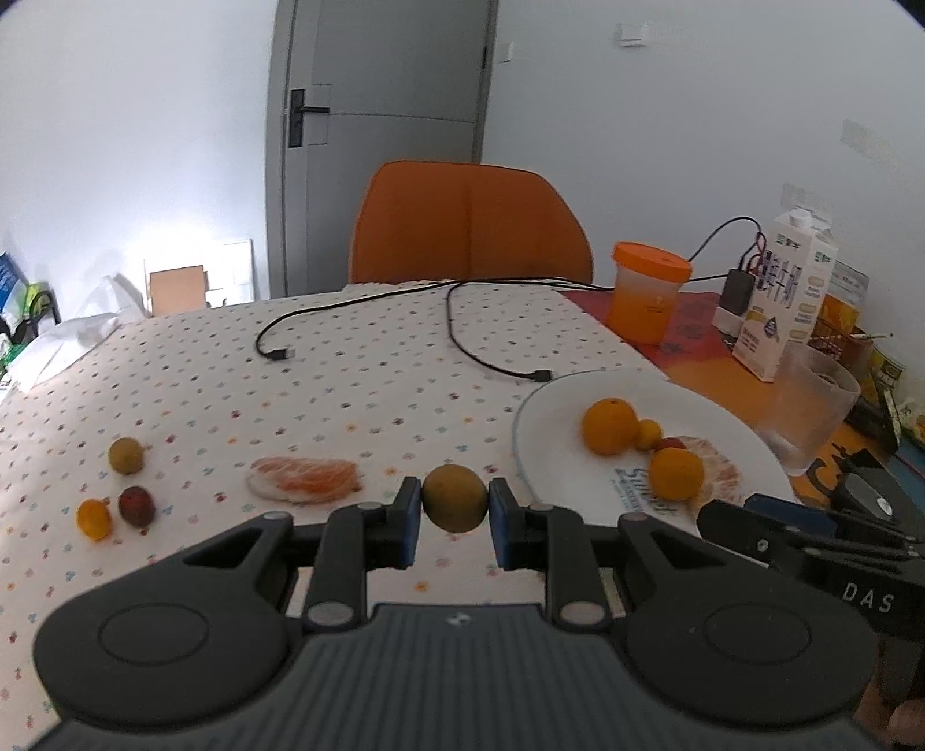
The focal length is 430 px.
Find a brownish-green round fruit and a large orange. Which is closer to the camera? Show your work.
Brownish-green round fruit: at (454, 496), depth: about 13.6 cm
Large orange: at (608, 423), depth: about 29.0 cm
Comparison: 13.6 < 29.0
Answer: brownish-green round fruit
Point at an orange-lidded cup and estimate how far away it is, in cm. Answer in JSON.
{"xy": [650, 275], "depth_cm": 45.5}
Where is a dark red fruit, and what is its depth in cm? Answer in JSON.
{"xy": [136, 504], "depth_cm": 19.8}
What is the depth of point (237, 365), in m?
0.368
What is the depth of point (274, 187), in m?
1.414
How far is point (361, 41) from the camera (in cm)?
121.9
